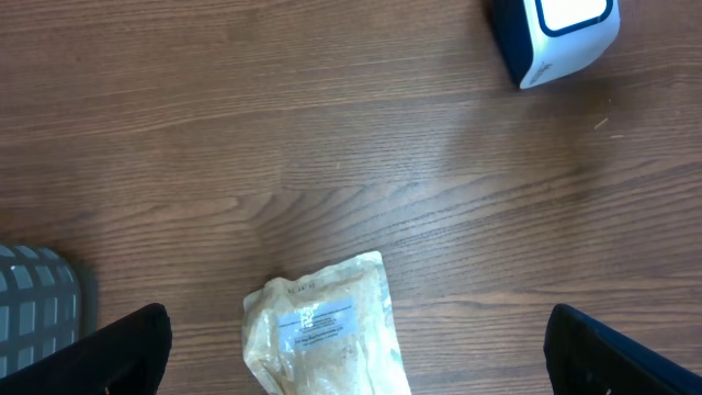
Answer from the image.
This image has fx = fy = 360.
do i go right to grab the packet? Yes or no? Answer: no
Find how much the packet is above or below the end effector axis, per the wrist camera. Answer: down by 18.7 cm
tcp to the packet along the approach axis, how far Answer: 16.6 cm
